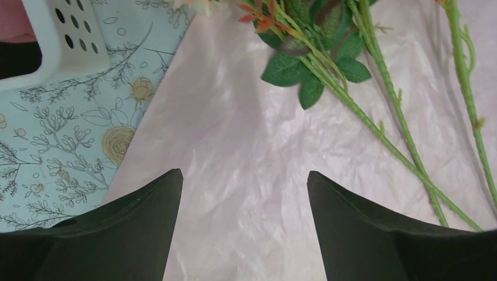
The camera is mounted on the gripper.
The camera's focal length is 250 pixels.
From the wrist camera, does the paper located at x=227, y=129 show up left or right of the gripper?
Looks like left.
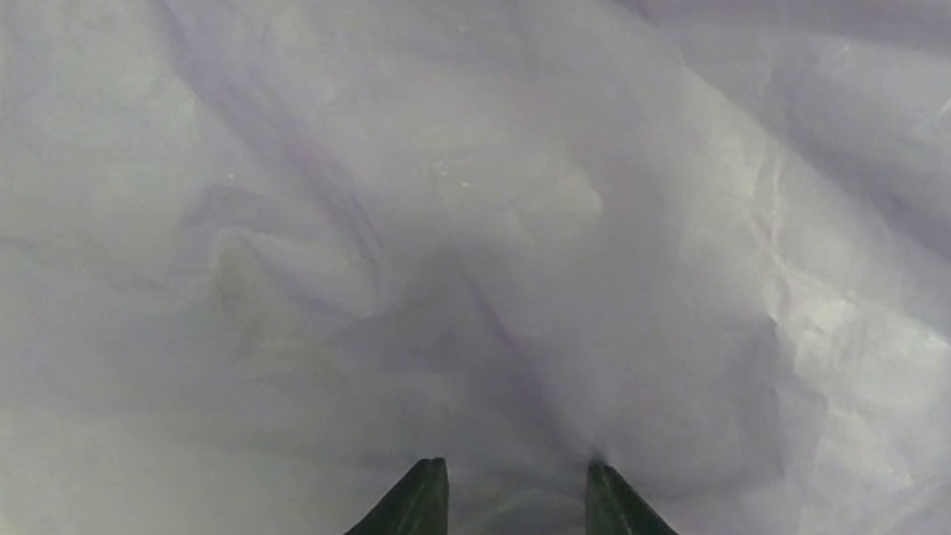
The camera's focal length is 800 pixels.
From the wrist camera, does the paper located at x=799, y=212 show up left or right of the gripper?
Looks like right.
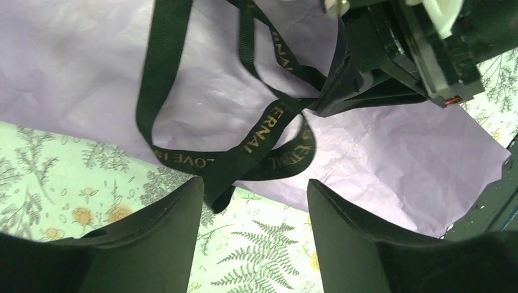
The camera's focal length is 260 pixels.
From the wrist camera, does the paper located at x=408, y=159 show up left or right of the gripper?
Looks like right.
